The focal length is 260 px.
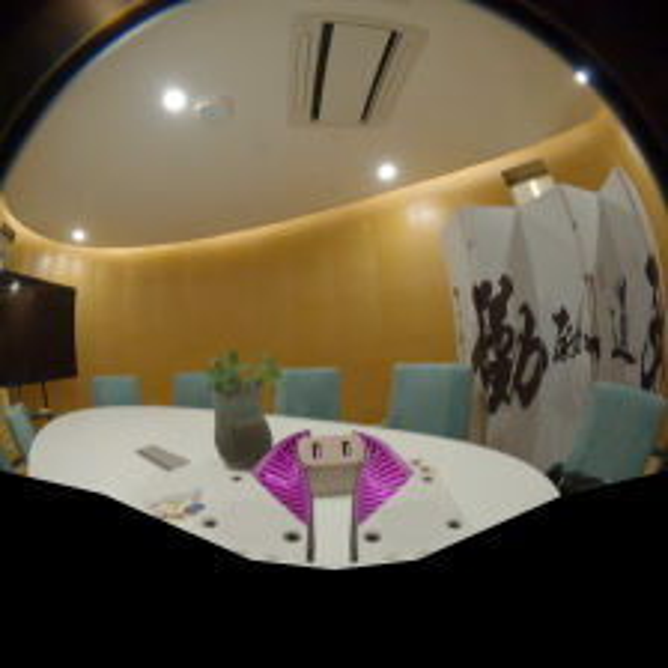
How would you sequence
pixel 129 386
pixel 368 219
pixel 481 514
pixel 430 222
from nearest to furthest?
1. pixel 481 514
2. pixel 129 386
3. pixel 430 222
4. pixel 368 219

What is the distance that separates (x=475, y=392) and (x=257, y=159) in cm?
225.3

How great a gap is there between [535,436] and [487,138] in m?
2.31

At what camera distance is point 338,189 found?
230.3 centimetres

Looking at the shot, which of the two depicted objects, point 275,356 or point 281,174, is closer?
point 281,174

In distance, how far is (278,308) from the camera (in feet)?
10.04

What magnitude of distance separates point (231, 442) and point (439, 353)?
81.62 inches

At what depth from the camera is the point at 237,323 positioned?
10.148ft

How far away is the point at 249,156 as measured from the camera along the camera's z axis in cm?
159.5

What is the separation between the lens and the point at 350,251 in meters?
2.75

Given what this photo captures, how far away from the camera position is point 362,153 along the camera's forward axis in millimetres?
1753

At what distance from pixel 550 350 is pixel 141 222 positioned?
3647 mm

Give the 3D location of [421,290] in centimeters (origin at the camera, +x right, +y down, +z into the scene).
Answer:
(84.1, -40.7, 239.2)

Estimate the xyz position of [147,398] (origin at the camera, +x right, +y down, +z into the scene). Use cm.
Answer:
(-244.7, 85.2, 268.3)

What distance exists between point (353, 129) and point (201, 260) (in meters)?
2.47

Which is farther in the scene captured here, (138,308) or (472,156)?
(138,308)

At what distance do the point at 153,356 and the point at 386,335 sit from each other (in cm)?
286.2

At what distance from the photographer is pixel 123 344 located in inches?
99.98

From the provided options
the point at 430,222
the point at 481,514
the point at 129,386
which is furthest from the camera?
the point at 430,222

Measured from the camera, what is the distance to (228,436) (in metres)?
0.71

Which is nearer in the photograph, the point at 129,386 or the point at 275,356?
the point at 129,386

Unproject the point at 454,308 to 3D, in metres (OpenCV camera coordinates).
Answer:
(0.787, -0.160, 1.578)

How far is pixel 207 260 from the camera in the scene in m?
3.01
